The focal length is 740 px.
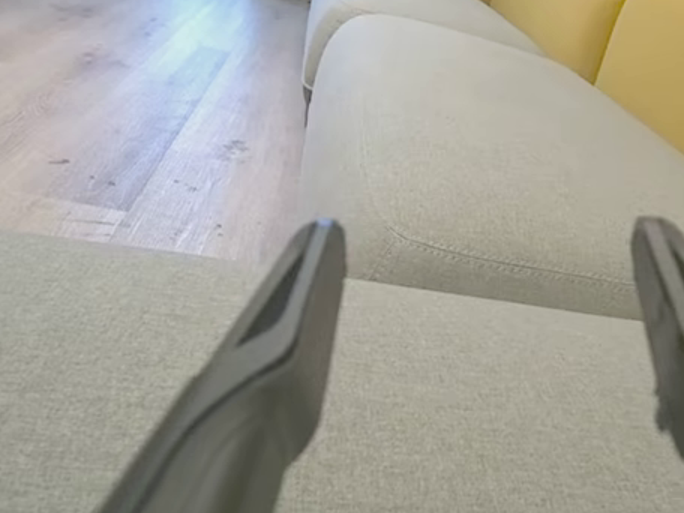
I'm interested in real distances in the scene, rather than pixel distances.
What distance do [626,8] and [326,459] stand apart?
1523 mm

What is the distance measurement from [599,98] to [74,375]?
44.84 inches

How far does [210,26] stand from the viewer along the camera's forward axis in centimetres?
257.8

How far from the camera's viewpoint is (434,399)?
1.104 ft

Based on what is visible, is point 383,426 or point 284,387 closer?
point 284,387

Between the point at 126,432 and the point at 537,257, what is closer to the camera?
the point at 126,432

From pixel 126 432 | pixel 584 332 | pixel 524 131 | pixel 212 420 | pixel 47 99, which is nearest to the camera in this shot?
pixel 212 420

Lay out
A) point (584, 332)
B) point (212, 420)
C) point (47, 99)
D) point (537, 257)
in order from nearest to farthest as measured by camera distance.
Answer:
point (212, 420) → point (584, 332) → point (537, 257) → point (47, 99)

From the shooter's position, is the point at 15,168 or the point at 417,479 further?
the point at 15,168

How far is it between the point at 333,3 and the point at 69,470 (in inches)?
65.22

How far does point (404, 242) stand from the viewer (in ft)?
2.030

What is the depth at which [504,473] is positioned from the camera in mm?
298

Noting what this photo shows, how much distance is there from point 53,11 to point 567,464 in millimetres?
2314

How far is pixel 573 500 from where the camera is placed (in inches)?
11.40

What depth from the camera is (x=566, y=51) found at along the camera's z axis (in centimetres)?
177.2

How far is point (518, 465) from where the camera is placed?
0.302 metres

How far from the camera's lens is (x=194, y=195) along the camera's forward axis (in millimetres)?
1374

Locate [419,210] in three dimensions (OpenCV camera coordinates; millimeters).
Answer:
(68, -40, 643)

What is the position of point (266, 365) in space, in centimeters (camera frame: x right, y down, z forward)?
(-0.8, 1.1, 8.1)

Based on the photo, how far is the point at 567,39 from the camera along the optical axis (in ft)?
5.805

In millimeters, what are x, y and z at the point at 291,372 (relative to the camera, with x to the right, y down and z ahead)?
(-5, 12, 83)

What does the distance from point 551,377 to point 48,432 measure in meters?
0.227

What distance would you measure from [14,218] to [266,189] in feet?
1.485
